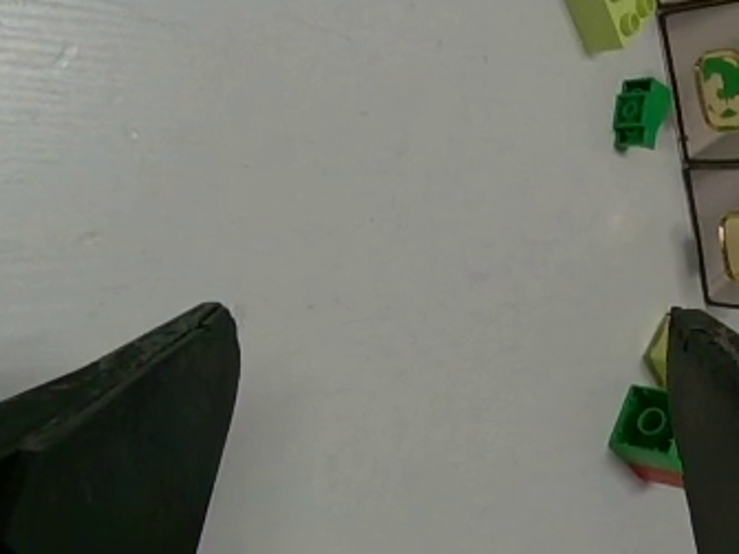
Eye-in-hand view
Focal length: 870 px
<question>Along the gripper's forward direction, how far do the fingertips have left to the small green brick at (612, 5)? (in m) Roughly is fine.</question>
<answer>~0.22 m</answer>
<question>Side offset from my fingertips to the small green brick at (612, 5)? (in m) Roughly is fine.</question>
<answer>right: 0.06 m</answer>
